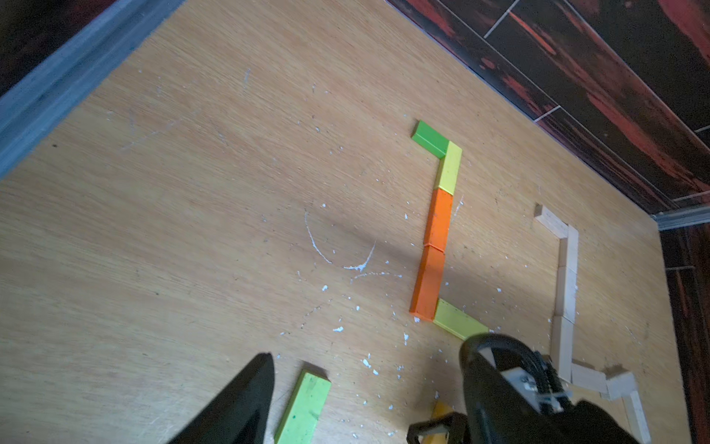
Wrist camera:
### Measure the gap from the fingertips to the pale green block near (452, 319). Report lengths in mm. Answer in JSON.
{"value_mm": 273}

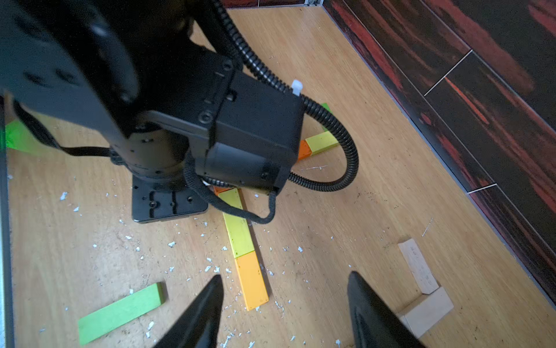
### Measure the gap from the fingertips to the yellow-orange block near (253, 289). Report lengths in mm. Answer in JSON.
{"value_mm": 183}

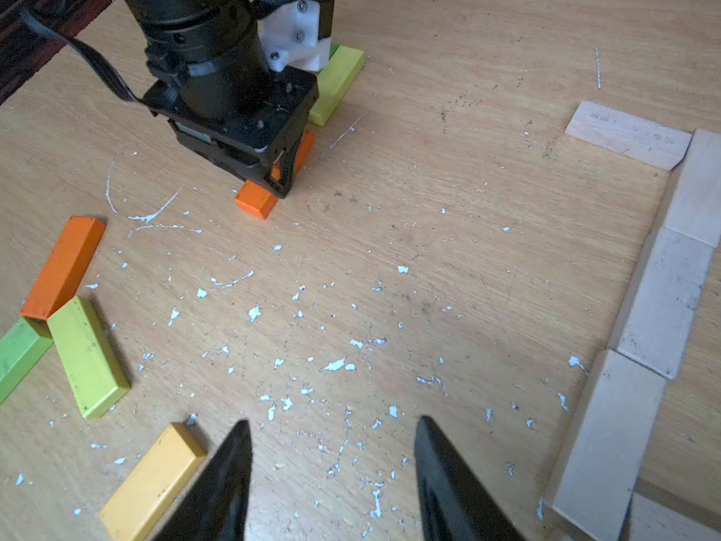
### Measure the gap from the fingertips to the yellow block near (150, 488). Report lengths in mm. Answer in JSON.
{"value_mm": 178}

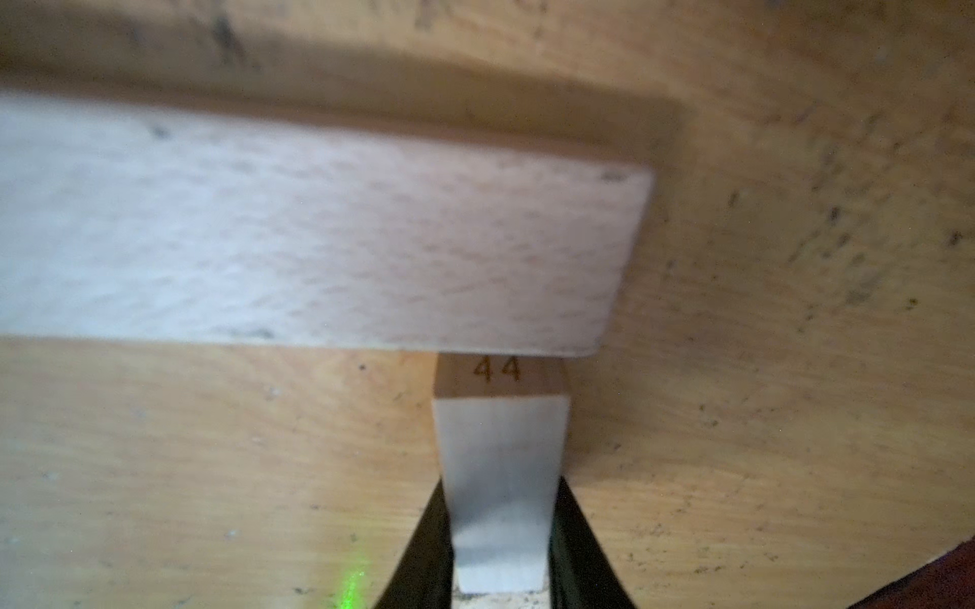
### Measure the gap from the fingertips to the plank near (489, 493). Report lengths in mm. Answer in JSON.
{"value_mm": 29}

